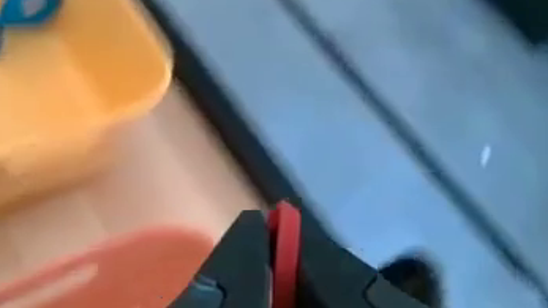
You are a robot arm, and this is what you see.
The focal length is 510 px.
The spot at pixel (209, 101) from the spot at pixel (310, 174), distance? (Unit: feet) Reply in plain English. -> The distance from the spot at pixel (209, 101) to the spot at pixel (310, 174) is 3.9 feet.
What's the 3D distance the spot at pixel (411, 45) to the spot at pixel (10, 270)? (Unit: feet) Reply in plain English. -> The spot at pixel (10, 270) lies at a distance from the spot at pixel (411, 45) of about 6.7 feet.
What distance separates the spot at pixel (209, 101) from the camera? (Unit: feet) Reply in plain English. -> The estimated depth of the spot at pixel (209, 101) from the camera is 1.1 feet.
